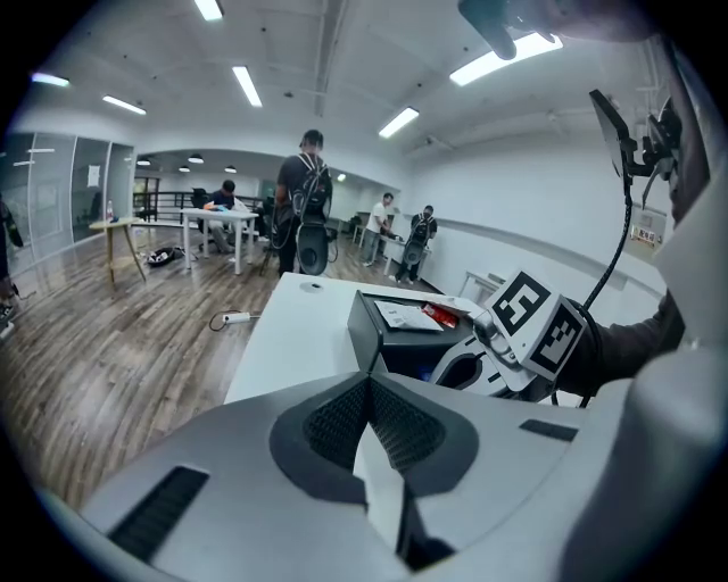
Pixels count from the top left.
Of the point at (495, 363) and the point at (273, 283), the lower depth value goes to the point at (495, 363).
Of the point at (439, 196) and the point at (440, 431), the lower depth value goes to the point at (440, 431).
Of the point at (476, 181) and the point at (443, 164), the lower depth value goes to the point at (476, 181).
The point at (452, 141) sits 259 cm from the camera.
